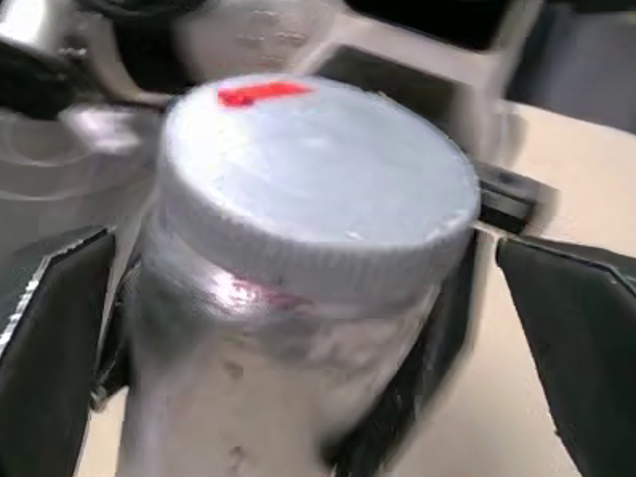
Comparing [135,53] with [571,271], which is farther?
[135,53]

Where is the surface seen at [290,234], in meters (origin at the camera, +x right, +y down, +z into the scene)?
(-0.003, -0.001, 0.076)

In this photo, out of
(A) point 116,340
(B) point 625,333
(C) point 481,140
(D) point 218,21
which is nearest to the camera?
(B) point 625,333

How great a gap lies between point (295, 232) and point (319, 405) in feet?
0.103

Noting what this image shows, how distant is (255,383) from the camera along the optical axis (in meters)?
0.089

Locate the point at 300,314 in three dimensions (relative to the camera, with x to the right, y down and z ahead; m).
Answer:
(-0.002, 0.009, 0.081)

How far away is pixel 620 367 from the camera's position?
0.079 metres

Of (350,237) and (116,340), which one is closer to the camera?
(350,237)

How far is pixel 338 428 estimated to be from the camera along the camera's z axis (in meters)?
0.101

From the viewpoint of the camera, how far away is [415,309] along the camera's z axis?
9.2 cm

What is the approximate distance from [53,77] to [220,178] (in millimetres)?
234

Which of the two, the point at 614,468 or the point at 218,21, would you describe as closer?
the point at 614,468

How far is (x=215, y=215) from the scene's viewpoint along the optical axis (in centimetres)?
7.7

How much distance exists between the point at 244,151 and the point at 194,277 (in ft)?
0.062

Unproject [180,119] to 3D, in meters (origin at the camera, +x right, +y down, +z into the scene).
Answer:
(-0.020, -0.018, 0.092)

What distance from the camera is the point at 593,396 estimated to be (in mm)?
84

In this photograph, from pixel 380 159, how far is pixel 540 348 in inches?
1.40

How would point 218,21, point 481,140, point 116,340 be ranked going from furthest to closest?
1. point 218,21
2. point 481,140
3. point 116,340

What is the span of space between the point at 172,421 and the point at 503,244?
0.192ft

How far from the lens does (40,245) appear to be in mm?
80

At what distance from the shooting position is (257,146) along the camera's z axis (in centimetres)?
9.0

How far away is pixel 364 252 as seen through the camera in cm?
7.9

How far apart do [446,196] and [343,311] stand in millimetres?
25
